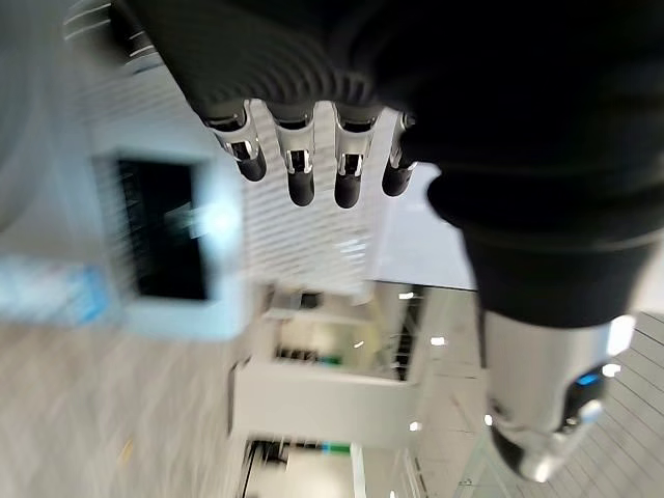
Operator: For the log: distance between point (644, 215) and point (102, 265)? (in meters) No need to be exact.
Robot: 0.42 m
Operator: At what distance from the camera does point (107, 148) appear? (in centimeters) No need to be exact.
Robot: 30 cm
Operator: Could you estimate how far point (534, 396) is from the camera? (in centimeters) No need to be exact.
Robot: 15 cm
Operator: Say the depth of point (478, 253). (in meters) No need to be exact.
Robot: 0.10 m
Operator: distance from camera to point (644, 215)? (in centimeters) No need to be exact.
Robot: 6 cm
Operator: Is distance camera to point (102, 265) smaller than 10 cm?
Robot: No
